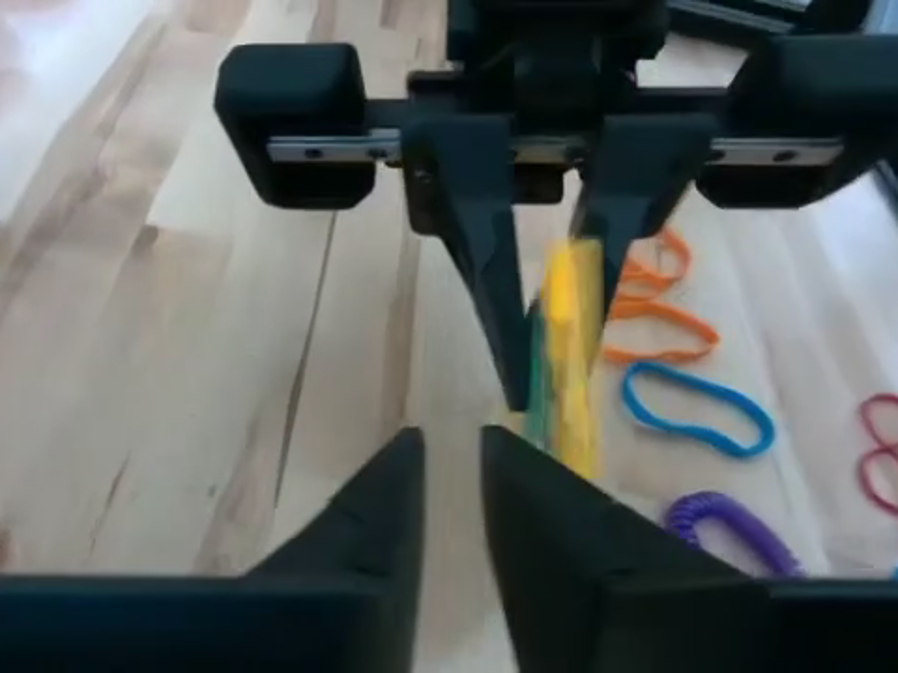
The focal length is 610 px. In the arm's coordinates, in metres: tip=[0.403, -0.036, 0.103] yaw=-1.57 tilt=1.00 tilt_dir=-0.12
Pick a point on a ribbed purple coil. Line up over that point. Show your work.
Ribbed purple coil: pixel (704, 505)
Going straight down, the gripper lands at: (368, 603)
Error right in the image ≈ 0.132 m
Error up in the image ≈ 0.041 m
Image right, in the arm's axes = (cos(yaw), sin(yaw)) = (cos(-1.57), sin(-1.57)) = (0.001, -1.000)
Image up, in the arm's axes = (-sin(yaw), cos(yaw)) = (1.000, 0.001)
Move = error right × image right + error up × image up = 0.132 × (0.001, -1.000) + 0.041 × (1.000, 0.001) = (0.041, -0.132) m
Goal = tip + move = (0.403, -0.036) + (0.041, -0.132) = (0.444, -0.168) m
Distance to move = √(0.041² + (-0.132)²) = 0.138 m
Already lined up (within 0.02 m)? 0.138 ≥ 0.02, so no
